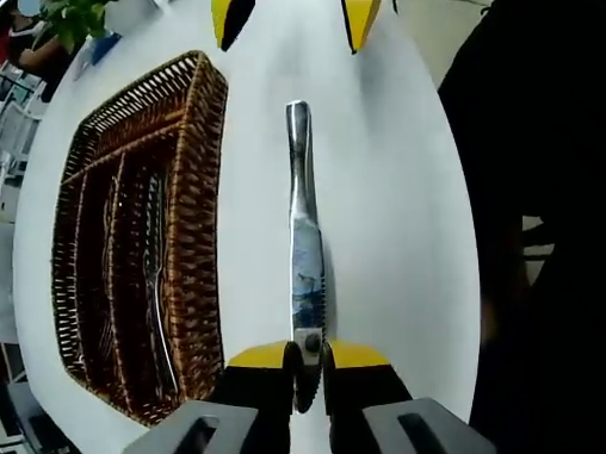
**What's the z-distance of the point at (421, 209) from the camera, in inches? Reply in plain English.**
Along the camera's viewing axis, the point at (421, 209) is 6.4 inches out.

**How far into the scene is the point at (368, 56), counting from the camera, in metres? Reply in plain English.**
The point at (368, 56) lies at roughly 0.198 metres from the camera.

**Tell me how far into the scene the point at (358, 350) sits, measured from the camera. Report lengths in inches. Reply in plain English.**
The point at (358, 350) appears at a camera distance of 3.7 inches.

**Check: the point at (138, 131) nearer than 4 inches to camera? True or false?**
False.

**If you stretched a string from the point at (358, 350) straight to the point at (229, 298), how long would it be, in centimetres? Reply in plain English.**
Measured in 3D, the distance from the point at (358, 350) to the point at (229, 298) is 12.1 centimetres.

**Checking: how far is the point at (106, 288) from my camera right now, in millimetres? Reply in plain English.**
Looking through the camera, the point at (106, 288) is about 218 millimetres away.

